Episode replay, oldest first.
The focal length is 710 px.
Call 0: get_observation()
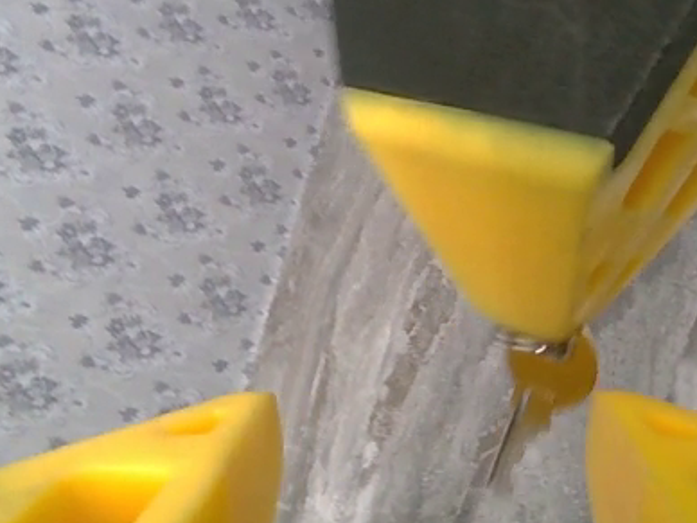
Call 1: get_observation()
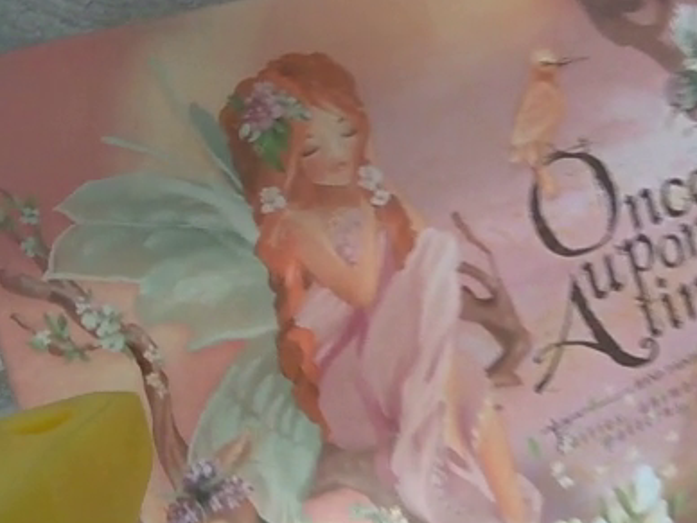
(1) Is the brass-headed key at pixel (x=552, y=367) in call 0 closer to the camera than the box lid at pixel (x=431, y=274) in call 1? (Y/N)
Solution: Y
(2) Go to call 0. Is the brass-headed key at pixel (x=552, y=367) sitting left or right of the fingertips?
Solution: Right
